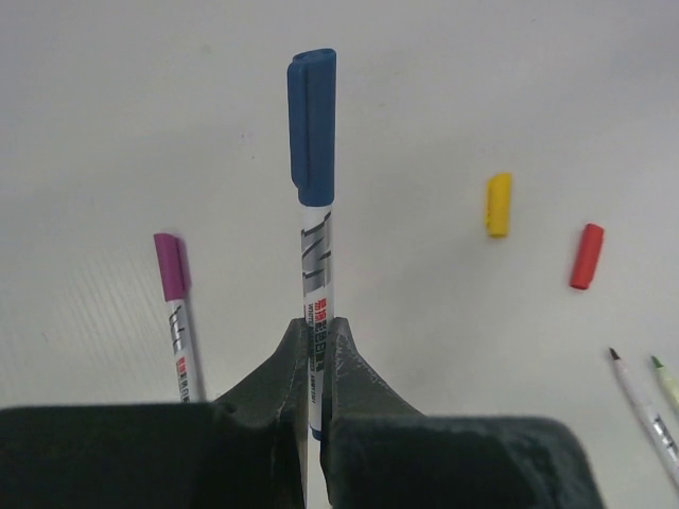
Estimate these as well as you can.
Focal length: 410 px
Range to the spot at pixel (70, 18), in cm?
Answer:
About 28.4 centimetres.
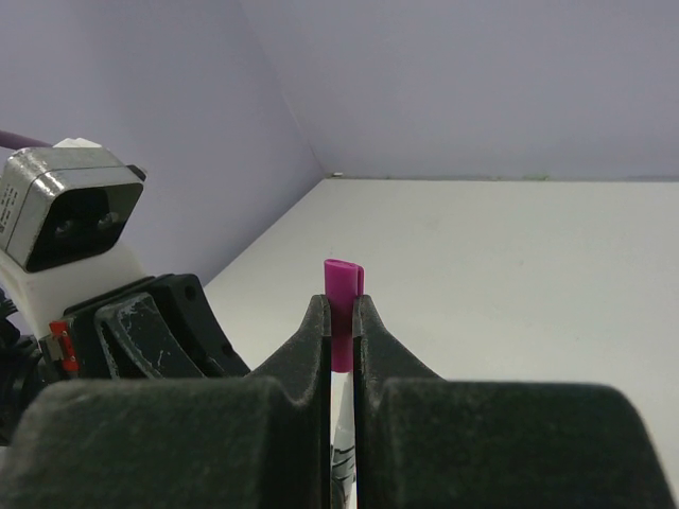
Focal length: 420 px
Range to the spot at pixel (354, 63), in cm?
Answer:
About 72.7 centimetres.
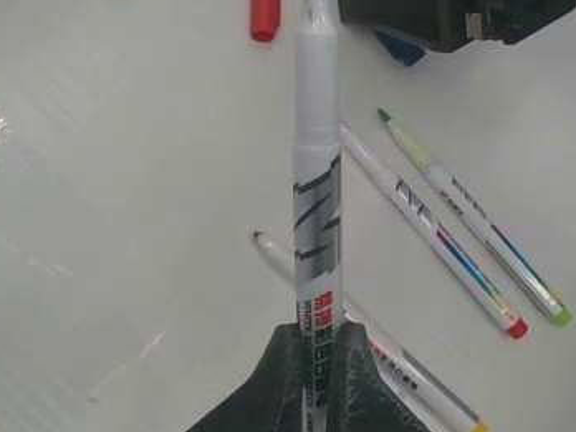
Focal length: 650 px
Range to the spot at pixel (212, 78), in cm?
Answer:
About 27.1 centimetres.
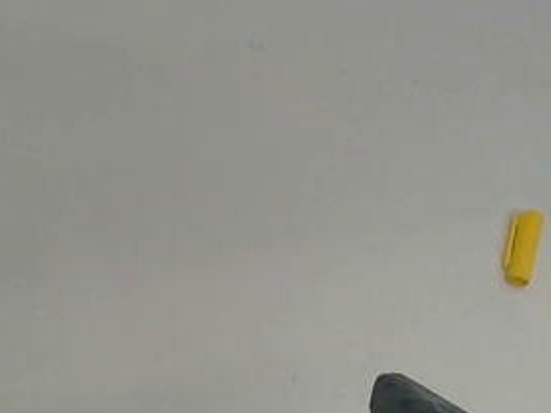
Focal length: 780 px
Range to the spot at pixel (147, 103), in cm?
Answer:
About 34.2 centimetres.
